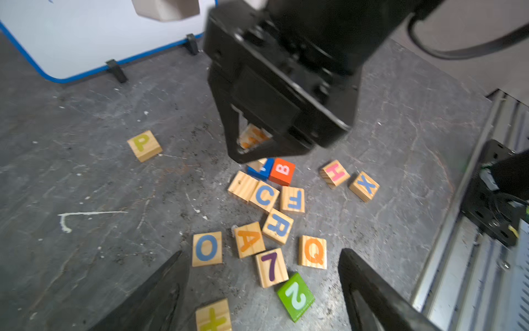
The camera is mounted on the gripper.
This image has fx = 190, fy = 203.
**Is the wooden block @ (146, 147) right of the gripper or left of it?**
I'd say left.

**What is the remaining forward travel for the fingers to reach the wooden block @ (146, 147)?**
The wooden block @ (146, 147) is 0.161 m ahead.

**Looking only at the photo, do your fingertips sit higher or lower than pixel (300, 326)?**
The fingertips are higher in the photo.

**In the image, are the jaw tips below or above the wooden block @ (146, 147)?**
In the image, the jaw tips are below the wooden block @ (146, 147).

